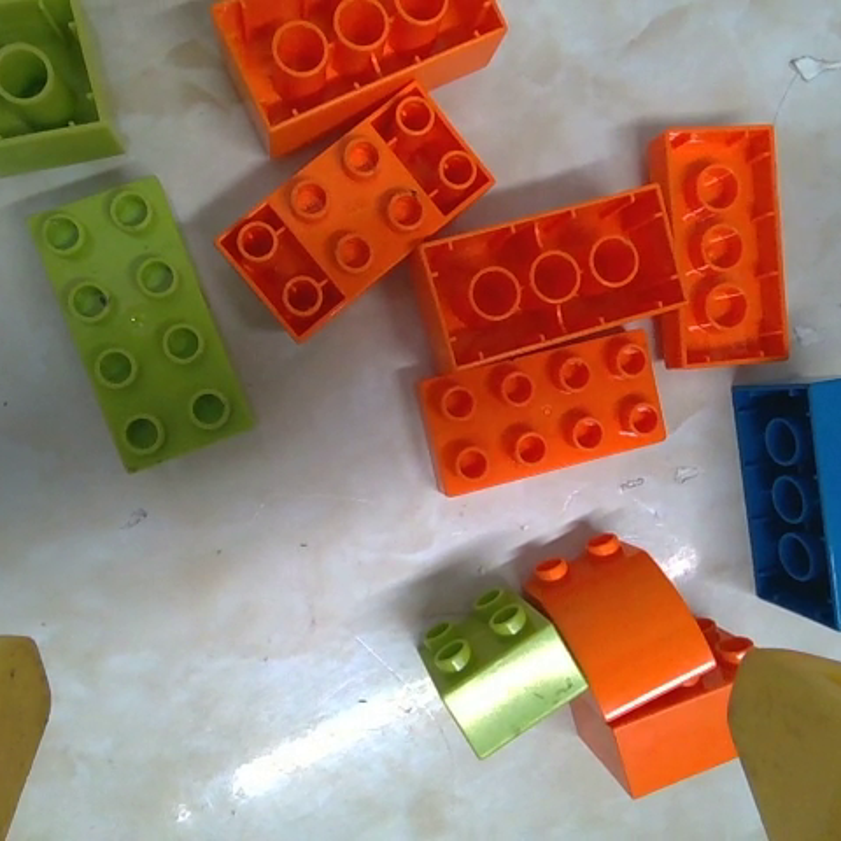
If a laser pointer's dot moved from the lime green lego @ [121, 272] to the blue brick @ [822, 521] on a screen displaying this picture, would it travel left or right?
right

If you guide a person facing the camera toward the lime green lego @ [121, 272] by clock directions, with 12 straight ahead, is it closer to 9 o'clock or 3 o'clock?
3 o'clock

